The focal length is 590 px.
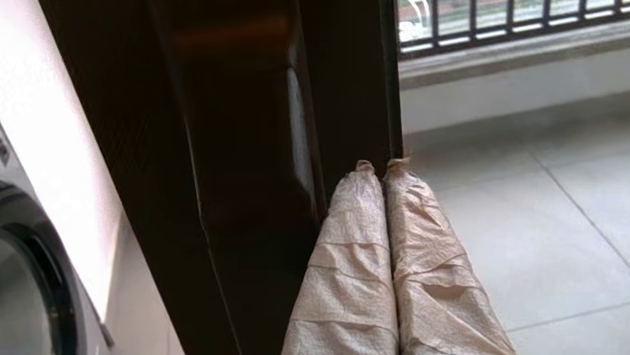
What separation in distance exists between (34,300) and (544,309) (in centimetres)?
113.4

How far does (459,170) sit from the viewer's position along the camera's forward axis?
1.868 metres

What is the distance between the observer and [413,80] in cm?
188.2

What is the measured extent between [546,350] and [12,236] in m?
1.140

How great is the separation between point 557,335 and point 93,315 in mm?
1074

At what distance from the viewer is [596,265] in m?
1.511

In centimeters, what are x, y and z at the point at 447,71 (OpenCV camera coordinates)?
(42.5, -33.6, 188.9)

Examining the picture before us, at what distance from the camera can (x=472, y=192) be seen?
5.841ft

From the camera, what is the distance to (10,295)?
94.5 centimetres

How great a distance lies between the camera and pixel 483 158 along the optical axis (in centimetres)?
191.3

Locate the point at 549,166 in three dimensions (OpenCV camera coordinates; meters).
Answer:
(0.744, -0.034, 1.851)

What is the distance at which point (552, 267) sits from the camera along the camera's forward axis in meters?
1.521

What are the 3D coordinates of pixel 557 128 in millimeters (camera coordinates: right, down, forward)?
(824, -165, 1987)

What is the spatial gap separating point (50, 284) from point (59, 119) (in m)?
0.565

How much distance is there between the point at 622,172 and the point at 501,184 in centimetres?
37.8

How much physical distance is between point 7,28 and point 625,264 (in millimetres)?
1579

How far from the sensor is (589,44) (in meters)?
1.947

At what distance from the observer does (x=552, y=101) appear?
203.1 centimetres
